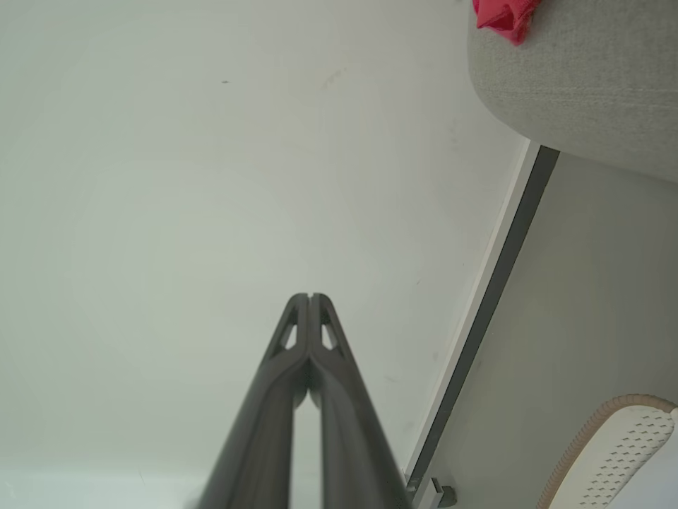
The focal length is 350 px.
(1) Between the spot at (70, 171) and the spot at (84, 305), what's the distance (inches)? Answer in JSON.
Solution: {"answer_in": 6.6}
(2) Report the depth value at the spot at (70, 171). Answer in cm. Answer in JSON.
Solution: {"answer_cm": 35.3}
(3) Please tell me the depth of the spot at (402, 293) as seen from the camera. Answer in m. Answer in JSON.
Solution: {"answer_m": 0.539}
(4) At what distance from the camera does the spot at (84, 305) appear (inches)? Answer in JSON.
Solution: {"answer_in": 16.0}
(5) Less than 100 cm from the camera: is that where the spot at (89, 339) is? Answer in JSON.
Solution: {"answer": true}
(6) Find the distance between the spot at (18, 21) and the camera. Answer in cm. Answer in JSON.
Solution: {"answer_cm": 31.8}
